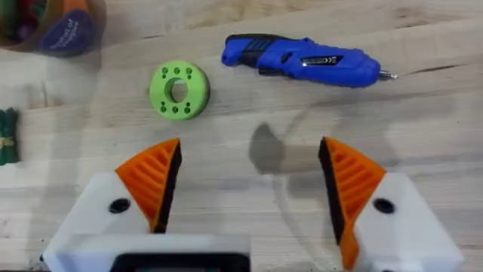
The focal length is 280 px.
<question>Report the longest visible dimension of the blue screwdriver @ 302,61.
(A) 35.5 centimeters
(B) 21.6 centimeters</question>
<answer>(B)</answer>
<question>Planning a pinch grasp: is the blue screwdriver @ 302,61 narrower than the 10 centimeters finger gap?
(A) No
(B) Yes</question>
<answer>(B)</answer>
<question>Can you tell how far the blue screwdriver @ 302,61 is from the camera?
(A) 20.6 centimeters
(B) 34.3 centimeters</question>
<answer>(B)</answer>
